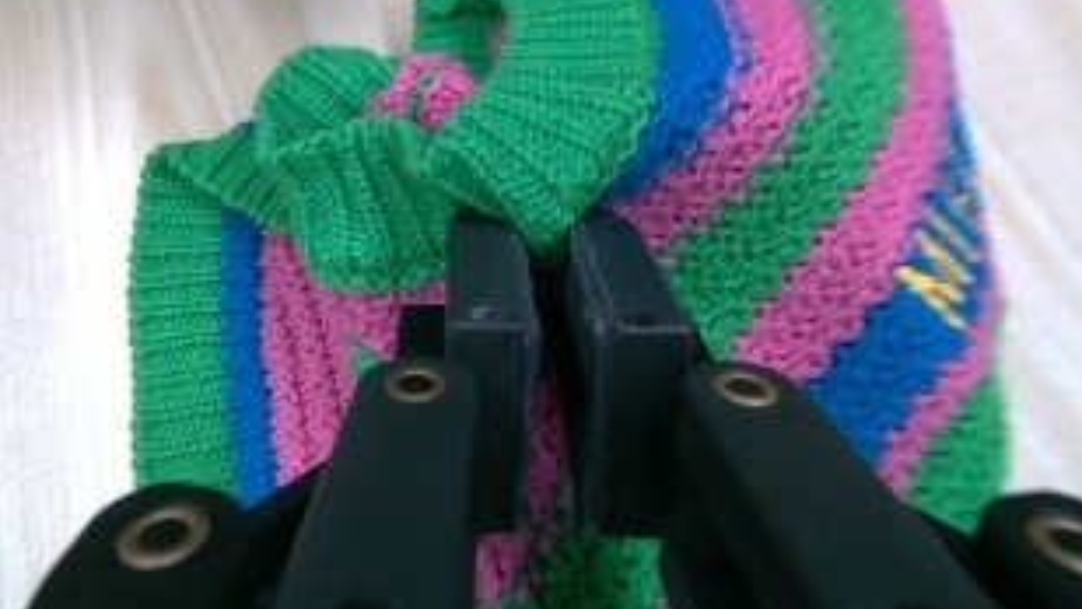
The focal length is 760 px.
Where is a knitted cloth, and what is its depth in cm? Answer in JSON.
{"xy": [674, 68], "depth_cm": 9.8}
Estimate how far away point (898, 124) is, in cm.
10.0
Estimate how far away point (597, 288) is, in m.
0.084
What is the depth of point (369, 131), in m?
0.107
